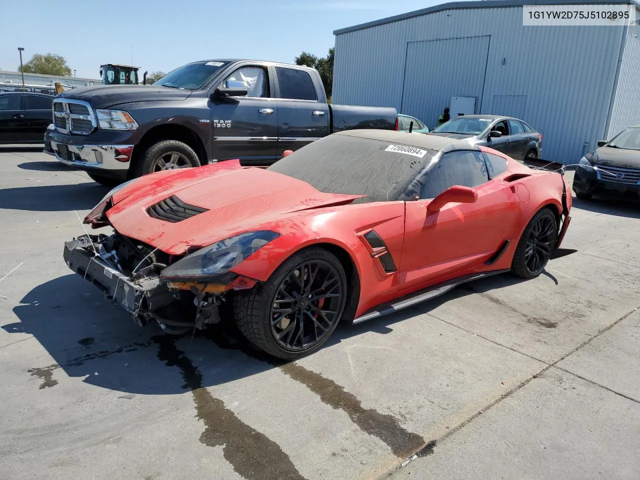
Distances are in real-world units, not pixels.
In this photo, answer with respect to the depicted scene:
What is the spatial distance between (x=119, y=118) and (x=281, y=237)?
4384 mm

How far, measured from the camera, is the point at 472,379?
3072 millimetres

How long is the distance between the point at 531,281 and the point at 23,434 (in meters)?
4.42

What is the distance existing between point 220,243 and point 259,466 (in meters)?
1.18

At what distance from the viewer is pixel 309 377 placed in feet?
9.69

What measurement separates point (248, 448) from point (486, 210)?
2.78 m

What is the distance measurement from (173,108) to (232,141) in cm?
95

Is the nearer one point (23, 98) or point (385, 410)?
point (385, 410)

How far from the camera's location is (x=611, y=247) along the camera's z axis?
21.5ft

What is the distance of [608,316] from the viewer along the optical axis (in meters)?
4.23

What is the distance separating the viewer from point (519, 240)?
4.66 meters

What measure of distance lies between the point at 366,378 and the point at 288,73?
5.93 meters

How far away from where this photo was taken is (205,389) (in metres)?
2.77

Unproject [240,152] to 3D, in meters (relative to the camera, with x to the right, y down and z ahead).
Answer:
(-1.16, -1.28, 7.30)

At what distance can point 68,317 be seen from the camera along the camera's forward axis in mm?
3457

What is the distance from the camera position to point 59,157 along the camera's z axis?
6.68 m

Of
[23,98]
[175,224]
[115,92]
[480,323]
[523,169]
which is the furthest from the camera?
[23,98]

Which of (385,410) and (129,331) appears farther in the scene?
(129,331)

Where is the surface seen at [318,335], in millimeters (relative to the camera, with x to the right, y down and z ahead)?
(-8, 613, 3186)

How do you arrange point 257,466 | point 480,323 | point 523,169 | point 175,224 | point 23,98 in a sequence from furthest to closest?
point 23,98 → point 523,169 → point 480,323 → point 175,224 → point 257,466

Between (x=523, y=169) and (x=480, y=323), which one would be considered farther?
(x=523, y=169)

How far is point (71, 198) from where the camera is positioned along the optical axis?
712 centimetres

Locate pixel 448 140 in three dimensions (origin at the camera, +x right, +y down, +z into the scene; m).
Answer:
(1.09, -0.84, 4.23)
